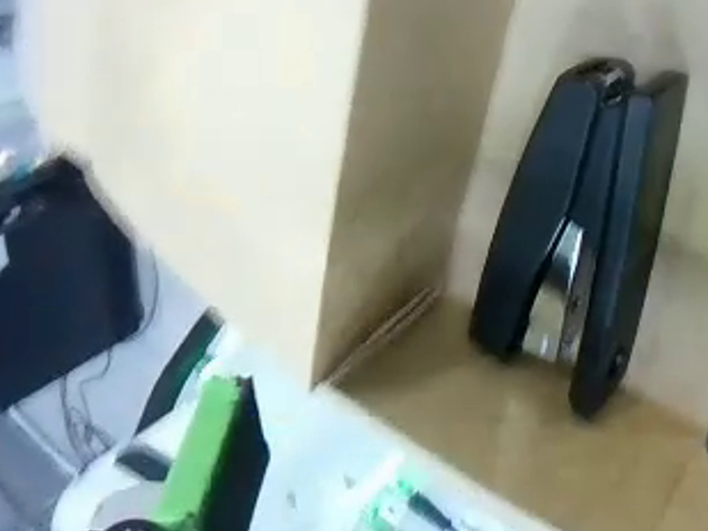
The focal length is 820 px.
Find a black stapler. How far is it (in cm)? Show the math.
Location: (571, 252)
Edges: (503, 213), (655, 251)
Span in pixels = sqrt((655 - 503)**2 + (251 - 213)**2) = 157 px
Actual span ~ 5.1 cm
Depth = focal length * actual span / span in pixels = 820 * 5.1 / 157 = 26.6 cm
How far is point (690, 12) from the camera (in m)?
0.239
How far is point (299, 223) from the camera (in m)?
0.241
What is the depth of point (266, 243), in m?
0.256
